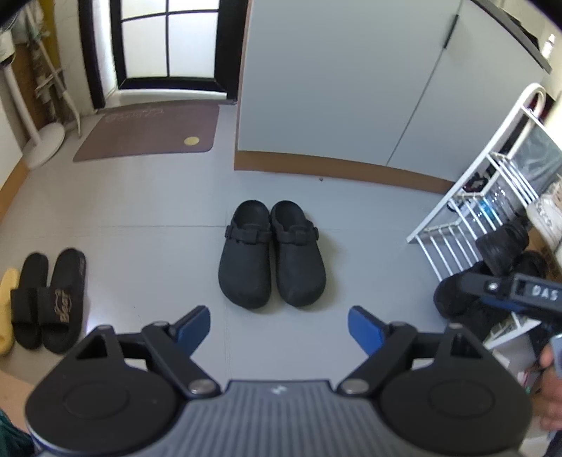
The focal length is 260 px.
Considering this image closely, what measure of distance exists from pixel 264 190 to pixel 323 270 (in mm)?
318

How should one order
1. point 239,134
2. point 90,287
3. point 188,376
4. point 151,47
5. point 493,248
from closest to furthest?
1. point 188,376
2. point 493,248
3. point 90,287
4. point 239,134
5. point 151,47

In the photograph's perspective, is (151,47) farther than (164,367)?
Yes

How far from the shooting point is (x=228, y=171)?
79.0cm

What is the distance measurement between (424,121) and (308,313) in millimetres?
649

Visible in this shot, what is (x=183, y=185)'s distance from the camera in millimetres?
731

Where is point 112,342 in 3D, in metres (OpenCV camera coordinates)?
(-0.059, 0.034, 0.075)

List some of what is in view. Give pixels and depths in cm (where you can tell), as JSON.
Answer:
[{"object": "white shoe rack", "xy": [492, 197], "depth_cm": 74.4}, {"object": "brown doormat", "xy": [148, 130], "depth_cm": 86.8}, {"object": "yellow slipper", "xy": [7, 306]}]

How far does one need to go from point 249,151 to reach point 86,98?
97.7 cm

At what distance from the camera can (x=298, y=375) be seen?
490 millimetres

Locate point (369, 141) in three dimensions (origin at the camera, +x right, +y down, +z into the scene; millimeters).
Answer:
(277, -320, 704)

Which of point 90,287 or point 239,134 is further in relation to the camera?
point 239,134

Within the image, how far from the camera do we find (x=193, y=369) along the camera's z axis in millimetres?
68

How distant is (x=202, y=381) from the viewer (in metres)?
0.06

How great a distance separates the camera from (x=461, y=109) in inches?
22.34

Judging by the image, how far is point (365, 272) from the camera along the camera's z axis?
65.6 cm

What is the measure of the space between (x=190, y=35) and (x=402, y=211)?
1126 mm

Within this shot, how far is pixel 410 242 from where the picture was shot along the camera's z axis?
74.1 centimetres
